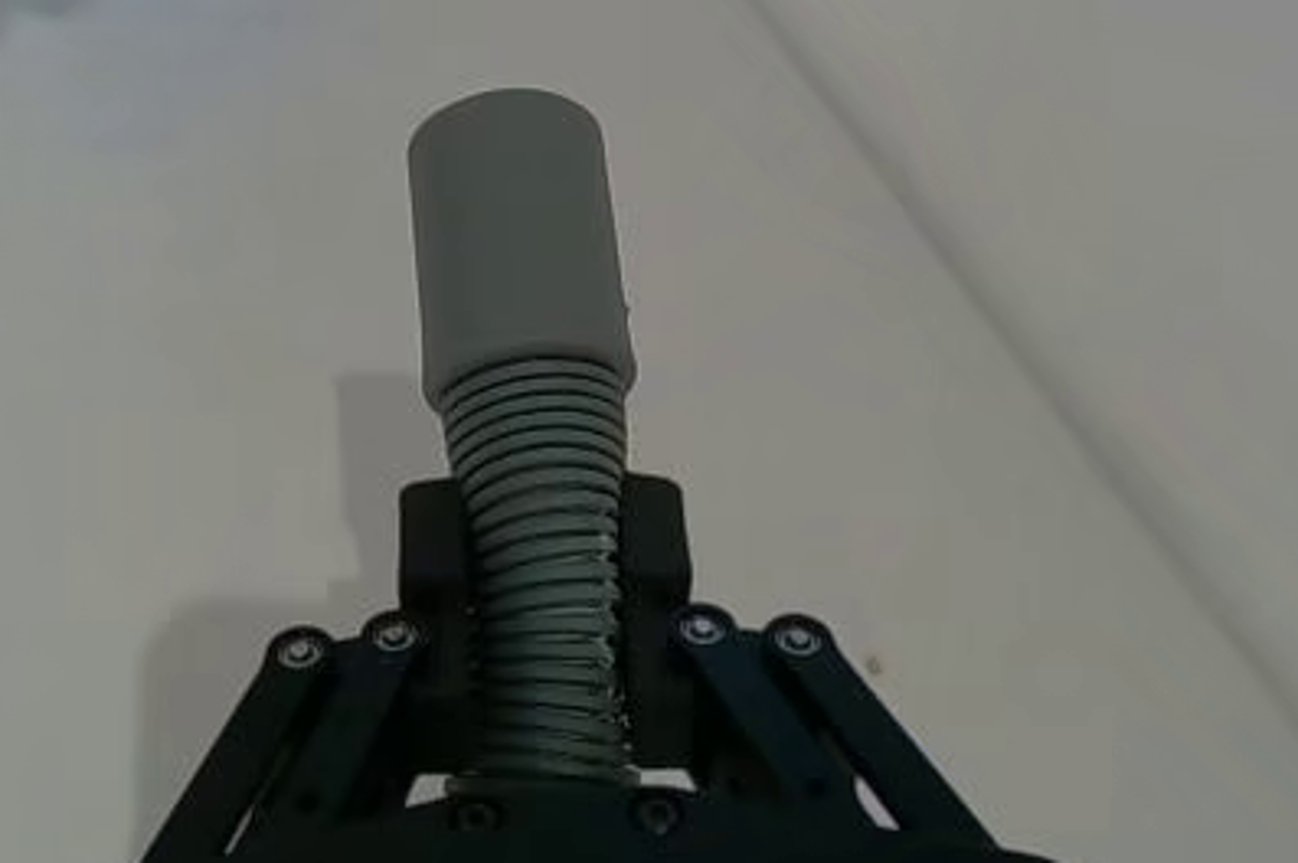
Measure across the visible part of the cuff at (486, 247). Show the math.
True size ≈ 2.9 cm
Endpoints: (416, 255), (617, 234)
Size in pixels = √((617 − 416)² + (255 − 234)²) = 202 px
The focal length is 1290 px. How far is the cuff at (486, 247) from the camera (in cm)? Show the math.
Depth = focal length × true size ÷ size in pixels = 1290 × 2.9 ÷ 202 = 18.5 cm
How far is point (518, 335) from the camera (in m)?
0.17
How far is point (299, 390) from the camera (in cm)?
31.7
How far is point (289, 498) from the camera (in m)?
0.30
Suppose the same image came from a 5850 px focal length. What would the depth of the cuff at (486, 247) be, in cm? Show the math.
Depth = focal length × true size ÷ size in pixels = 5850 × 2.9 ÷ 202 = 84.0 cm
